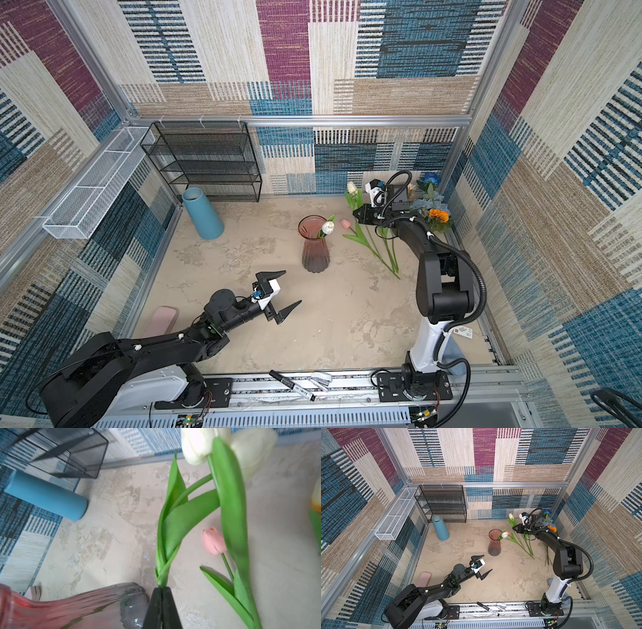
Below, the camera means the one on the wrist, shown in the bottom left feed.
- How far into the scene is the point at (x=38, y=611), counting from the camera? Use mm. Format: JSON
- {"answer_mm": 156}
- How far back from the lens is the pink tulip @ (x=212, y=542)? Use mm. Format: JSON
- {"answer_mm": 211}
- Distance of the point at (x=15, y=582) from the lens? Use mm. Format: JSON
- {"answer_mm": 644}
